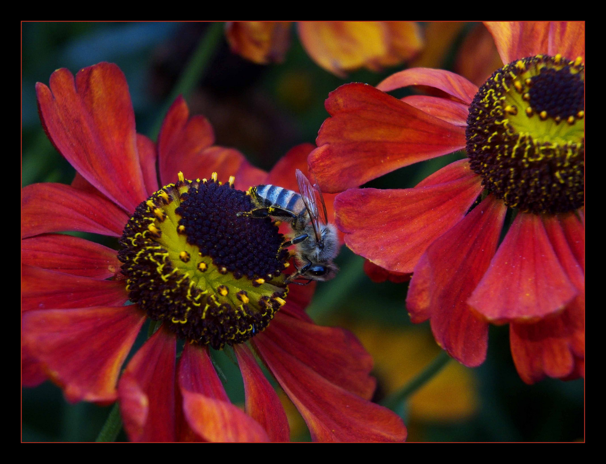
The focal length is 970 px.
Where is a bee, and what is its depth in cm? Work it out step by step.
Pixel: (301, 224)
Edges: (270, 184), (333, 277)
Apparent span = sqrt((333 - 270)^2 + (277 - 184)^2) = 112 px
Real span ≈ 1.3 cm
Distance = focal length * real span / apparent span = 970 * 1.3 / 112 = 11.3 cm
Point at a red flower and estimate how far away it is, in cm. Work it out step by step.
Pixel: (100, 293)
Edges: (37, 84), (316, 438)
Apparent span = sqrt((316 - 37)^2 + (438 - 84)^2) = 451 px
Real span ≈ 5.0 cm
Distance = focal length * real span / apparent span = 970 * 5.0 / 451 = 10.8 cm
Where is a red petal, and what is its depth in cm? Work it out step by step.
Pixel: (457, 282)
Edges: (443, 348), (487, 196)
Apparent span = sqrt((487 - 443)^2 + (348 - 196)^2) = 158 px
Real span ≈ 1.7 cm
Distance = focal length * real span / apparent span = 970 * 1.7 / 158 = 10.4 cm
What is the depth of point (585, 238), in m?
0.103
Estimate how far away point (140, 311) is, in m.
0.106
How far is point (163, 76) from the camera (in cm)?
16.6
